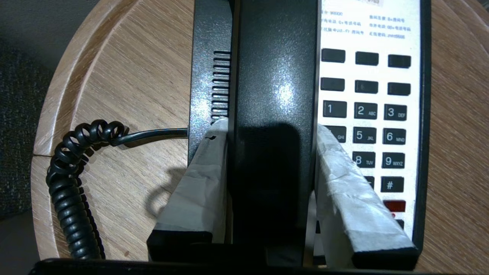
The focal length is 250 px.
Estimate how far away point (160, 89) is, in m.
0.184
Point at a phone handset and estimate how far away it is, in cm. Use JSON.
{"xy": [275, 95], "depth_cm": 11.1}
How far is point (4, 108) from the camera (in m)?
0.319
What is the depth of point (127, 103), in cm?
18.0
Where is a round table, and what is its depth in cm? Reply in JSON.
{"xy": [126, 68], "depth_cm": 18.4}
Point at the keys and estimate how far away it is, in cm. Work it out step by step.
Position in the image: (366, 111)
Edges: (354, 110), (377, 110)
Apparent size = 377 - 354 = 23 px
Real size ≈ 1.5 cm
Distance from the camera = focal length * real size / apparent size = 250 * 1.5 / 23 = 16.3 cm
